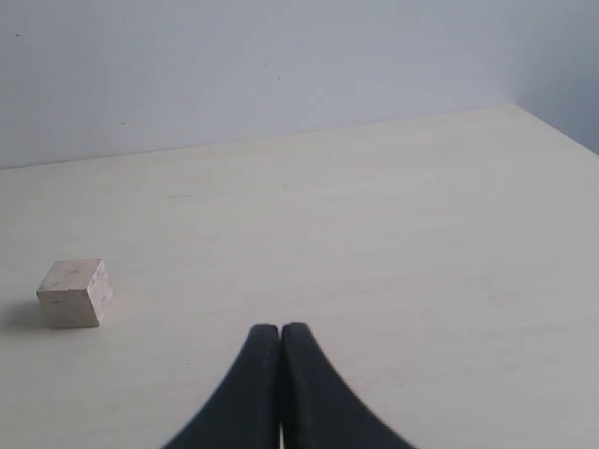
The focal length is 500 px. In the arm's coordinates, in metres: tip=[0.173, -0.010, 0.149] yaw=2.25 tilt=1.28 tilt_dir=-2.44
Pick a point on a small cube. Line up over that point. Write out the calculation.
Small cube: at (76, 292)
Spot straight below the gripper: below the image
Error right in the image ≈ -0.158 m
Error up in the image ≈ 0.193 m
Image right, in the arm's axes = (cos(yaw), sin(yaw)) = (cos(2.25), sin(2.25)) = (-0.628, 0.778)
Image up, in the arm's axes = (-sin(yaw), cos(yaw)) = (-0.778, -0.628)
Move = error right × image right + error up × image up = -0.158 × (-0.628, 0.778) + 0.193 × (-0.778, -0.628) = (-0.051, -0.244) m
Target = tip + move = (0.173, -0.010) + (-0.051, -0.244) = (0.122, -0.254) m
Length of the move = √((-0.051)² + (-0.244)²) = 0.249 m
Already lined up (within 0.02 m)? 0.249 ≥ 0.02, so no
